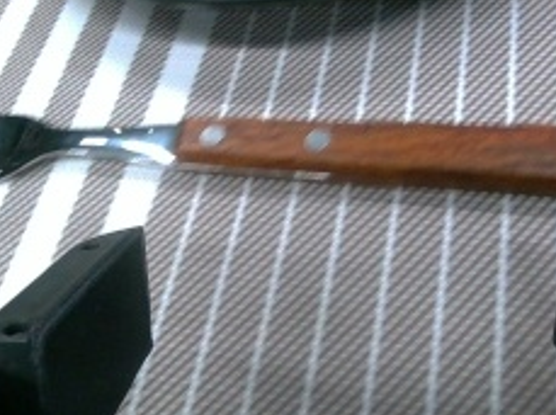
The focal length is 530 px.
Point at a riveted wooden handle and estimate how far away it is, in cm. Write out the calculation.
Pixel: (518, 158)
Edge pixels: (381, 184), (383, 125)
Span in the image = sqrt((383 - 381)**2 + (184 - 125)**2) = 59 px
Physical span ~ 1.4 cm
Distance = focal length * physical span / span in the image = 530 * 1.4 / 59 = 12.6 cm
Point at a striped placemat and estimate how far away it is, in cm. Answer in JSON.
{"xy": [360, 396], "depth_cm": 11.2}
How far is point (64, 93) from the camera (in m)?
0.162
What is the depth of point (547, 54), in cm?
14.0
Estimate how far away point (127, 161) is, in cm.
14.6
